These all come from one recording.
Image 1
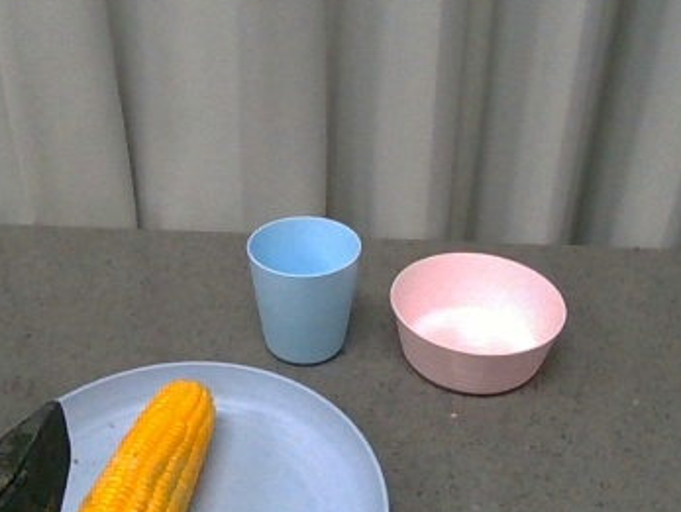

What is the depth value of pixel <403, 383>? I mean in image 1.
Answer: 53.6cm
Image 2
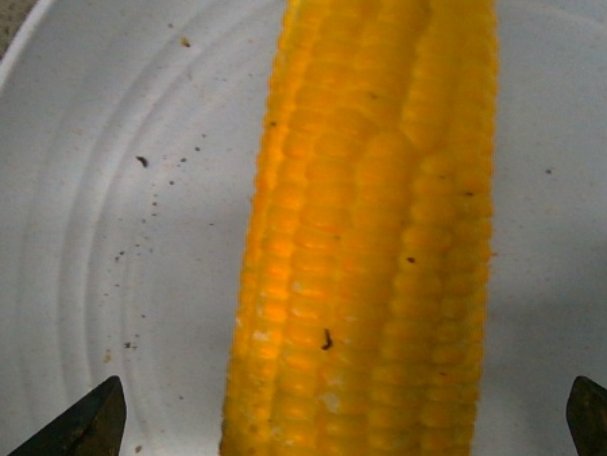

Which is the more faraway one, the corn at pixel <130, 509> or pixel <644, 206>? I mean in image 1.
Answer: pixel <644, 206>
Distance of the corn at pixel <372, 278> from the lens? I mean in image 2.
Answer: 8.4cm
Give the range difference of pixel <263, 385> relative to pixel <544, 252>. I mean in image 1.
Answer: -19.9cm
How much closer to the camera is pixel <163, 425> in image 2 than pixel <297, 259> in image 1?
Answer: 42.3cm
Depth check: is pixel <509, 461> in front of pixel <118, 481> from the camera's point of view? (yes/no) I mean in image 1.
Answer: no
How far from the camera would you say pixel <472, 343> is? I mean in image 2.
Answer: 9.1cm
